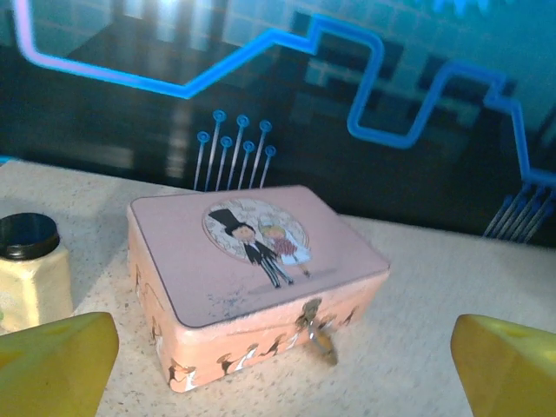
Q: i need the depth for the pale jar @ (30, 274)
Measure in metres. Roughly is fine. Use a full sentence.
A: The range from the camera to the pale jar @ (30, 274) is 0.25 metres.
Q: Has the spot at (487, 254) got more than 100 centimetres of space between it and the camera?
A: nope
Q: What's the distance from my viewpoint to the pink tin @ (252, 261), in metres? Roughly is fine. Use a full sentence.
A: The camera sees the pink tin @ (252, 261) at a depth of 0.32 metres.
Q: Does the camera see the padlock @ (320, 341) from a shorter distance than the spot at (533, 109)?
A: yep
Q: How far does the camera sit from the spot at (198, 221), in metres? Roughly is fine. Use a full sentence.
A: The spot at (198, 221) sits 0.35 metres from the camera.
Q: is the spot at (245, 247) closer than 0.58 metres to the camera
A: yep
